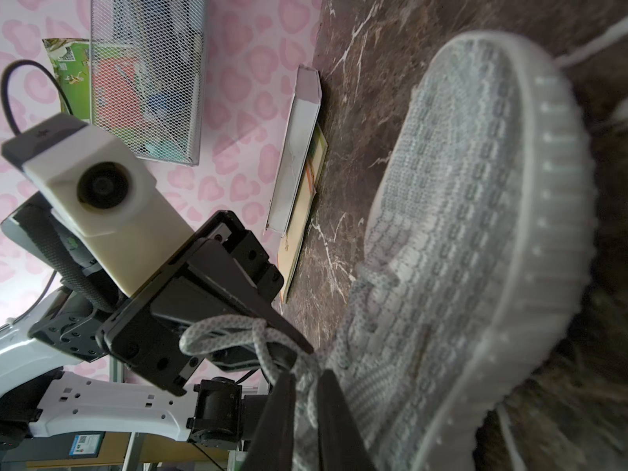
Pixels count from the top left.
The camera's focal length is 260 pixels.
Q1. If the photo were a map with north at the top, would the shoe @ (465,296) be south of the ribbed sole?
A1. no

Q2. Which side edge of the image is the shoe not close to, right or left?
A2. left

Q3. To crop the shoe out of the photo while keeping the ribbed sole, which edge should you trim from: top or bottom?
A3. top

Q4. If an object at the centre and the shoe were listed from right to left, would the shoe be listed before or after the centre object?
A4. before

